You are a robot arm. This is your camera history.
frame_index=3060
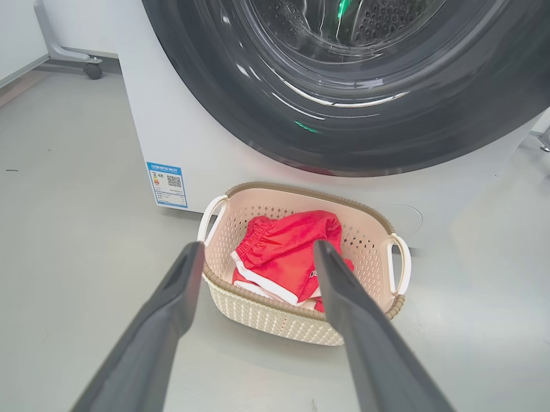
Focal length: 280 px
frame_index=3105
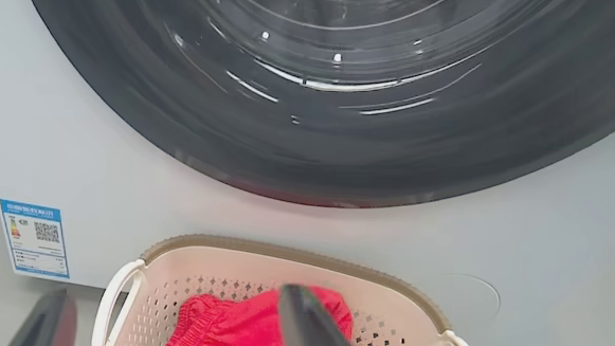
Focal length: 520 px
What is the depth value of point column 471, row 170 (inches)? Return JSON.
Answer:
{"result_in": 16}
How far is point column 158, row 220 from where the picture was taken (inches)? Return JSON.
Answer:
{"result_in": 18}
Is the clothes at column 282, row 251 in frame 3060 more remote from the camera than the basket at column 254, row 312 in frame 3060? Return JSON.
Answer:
{"result": true}
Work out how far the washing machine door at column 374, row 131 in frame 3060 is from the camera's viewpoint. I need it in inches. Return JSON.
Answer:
{"result_in": 14}
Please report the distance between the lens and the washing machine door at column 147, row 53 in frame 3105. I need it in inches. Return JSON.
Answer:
{"result_in": 14}
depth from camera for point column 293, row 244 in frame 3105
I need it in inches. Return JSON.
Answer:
{"result_in": 19}
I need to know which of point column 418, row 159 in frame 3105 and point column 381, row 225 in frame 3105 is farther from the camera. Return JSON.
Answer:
{"result": "point column 381, row 225 in frame 3105"}
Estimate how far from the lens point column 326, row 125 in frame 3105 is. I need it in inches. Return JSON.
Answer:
{"result_in": 16}
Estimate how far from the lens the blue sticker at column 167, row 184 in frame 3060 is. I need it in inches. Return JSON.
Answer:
{"result_in": 20}
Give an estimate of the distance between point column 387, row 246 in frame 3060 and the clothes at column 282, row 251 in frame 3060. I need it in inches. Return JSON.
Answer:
{"result_in": 6}
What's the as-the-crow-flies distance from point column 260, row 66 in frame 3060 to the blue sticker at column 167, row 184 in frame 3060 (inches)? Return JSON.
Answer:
{"result_in": 11}
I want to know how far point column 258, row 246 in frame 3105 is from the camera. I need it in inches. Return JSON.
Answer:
{"result_in": 18}
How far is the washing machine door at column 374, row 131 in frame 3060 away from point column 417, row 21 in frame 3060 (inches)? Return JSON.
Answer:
{"result_in": 5}
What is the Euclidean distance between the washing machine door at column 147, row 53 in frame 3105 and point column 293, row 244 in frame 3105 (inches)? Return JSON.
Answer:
{"result_in": 9}
